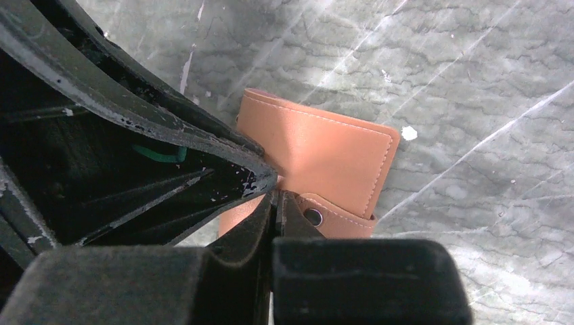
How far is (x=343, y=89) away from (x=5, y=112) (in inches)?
4.72

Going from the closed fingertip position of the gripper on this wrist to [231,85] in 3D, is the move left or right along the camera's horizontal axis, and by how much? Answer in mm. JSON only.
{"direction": "left", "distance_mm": 26}

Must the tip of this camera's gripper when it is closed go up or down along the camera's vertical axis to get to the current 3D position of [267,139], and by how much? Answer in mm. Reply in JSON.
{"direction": "up", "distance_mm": 29}

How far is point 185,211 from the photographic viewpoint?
0.378ft

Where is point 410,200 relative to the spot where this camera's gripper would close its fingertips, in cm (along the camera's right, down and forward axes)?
(6.8, 0.2, 0.6)

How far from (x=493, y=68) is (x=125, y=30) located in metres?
0.179

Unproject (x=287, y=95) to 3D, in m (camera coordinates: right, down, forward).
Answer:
(-0.003, -0.033, 0.149)

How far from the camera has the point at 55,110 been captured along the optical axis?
0.064 metres

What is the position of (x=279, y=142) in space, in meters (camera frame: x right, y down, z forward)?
(-0.006, -0.009, 0.138)

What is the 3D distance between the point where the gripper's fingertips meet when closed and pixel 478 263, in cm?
11.5

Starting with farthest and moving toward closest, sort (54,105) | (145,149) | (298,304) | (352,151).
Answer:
(352,151) → (145,149) → (54,105) → (298,304)

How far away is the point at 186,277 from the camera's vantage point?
32 millimetres

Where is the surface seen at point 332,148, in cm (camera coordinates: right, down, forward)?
(1.8, -0.6, 13.4)

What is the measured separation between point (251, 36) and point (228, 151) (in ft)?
0.218

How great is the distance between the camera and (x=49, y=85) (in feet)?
0.204

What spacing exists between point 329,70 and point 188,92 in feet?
0.251

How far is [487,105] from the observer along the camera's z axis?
0.434 ft

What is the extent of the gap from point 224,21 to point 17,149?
10.4 centimetres

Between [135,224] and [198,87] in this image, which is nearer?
[135,224]

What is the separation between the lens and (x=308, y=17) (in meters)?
0.134

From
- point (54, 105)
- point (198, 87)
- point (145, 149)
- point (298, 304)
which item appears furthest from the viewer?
point (198, 87)

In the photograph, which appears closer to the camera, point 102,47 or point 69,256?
point 69,256

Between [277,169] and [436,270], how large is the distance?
0.372 feet

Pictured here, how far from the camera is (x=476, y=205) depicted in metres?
0.149

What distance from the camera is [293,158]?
0.456 ft

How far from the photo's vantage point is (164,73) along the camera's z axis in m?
0.157

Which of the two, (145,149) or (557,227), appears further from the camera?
(557,227)
